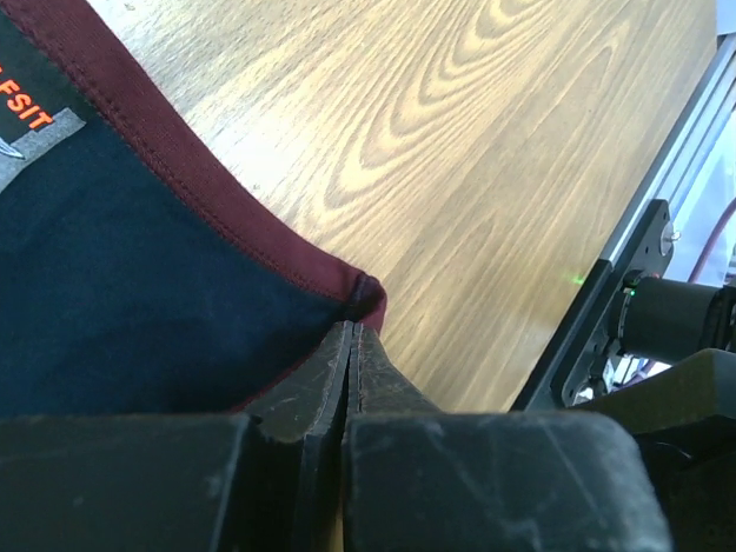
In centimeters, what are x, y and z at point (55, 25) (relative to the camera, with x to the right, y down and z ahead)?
(-6.8, -5.5, 10.1)

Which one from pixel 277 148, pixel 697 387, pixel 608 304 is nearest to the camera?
pixel 697 387

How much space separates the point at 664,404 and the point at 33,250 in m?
0.172

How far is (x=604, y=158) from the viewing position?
307mm

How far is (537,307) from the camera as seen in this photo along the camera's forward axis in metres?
0.282

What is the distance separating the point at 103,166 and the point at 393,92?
10.7 centimetres

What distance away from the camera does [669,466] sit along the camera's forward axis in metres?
0.144

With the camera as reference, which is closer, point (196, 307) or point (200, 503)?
point (200, 503)

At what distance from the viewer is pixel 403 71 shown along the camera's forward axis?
0.581 feet

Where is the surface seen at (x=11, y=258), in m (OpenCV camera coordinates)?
(-0.081, -0.004, 0.104)

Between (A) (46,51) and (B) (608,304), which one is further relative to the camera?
(B) (608,304)

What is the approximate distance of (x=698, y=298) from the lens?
0.996 ft

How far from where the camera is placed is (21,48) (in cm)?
9.9

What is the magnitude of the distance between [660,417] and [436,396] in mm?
112

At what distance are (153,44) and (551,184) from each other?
0.219m

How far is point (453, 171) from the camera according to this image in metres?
0.207

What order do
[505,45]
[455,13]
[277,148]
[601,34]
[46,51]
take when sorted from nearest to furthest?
[46,51], [277,148], [455,13], [505,45], [601,34]

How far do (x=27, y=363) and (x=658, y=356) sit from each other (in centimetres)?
36.0

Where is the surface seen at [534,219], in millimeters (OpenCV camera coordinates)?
(94, -32, 260)

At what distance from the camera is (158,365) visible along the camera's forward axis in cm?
12.9

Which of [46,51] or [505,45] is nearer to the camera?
[46,51]

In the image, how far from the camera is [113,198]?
4.53 inches
